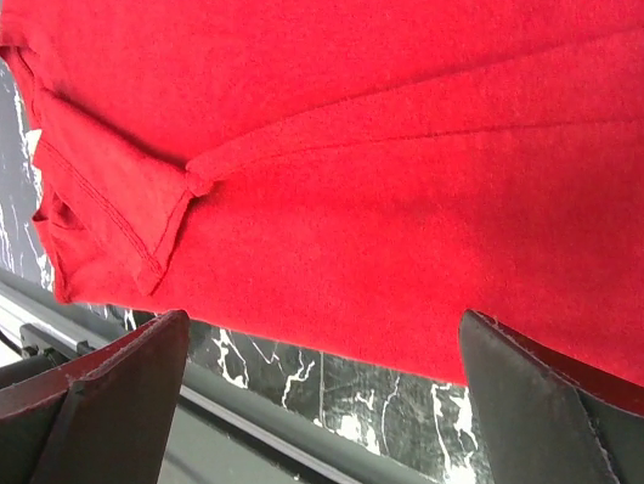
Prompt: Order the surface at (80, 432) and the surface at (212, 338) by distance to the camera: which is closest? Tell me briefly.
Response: the surface at (80, 432)

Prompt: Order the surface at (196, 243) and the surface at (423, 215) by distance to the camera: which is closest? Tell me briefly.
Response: the surface at (423, 215)

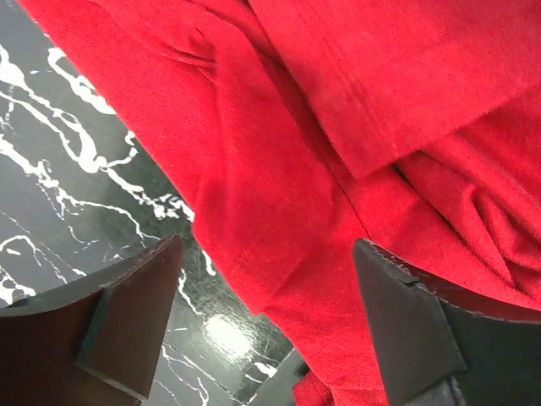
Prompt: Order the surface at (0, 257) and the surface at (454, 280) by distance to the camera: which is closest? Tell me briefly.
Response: the surface at (454, 280)

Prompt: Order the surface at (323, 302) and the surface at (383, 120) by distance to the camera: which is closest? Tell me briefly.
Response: the surface at (383, 120)

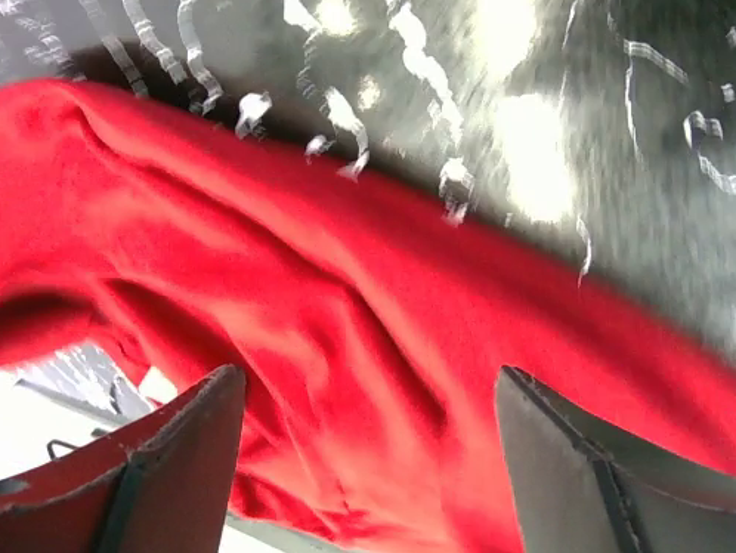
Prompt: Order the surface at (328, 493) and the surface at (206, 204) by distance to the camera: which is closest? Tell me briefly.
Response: the surface at (206, 204)

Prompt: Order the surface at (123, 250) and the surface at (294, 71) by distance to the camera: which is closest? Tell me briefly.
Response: the surface at (294, 71)

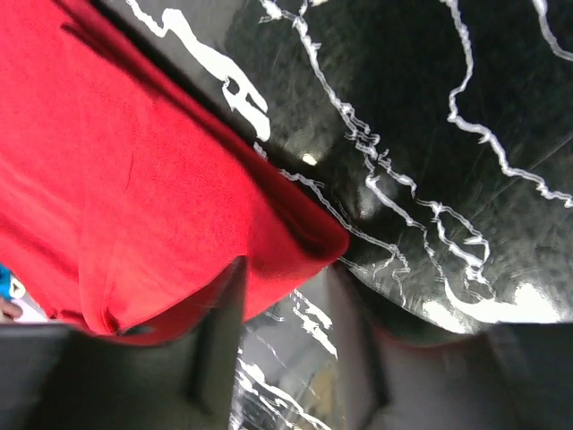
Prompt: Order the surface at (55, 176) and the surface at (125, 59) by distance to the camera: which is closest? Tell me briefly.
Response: the surface at (125, 59)

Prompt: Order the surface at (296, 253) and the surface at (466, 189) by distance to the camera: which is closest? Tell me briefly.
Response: the surface at (466, 189)

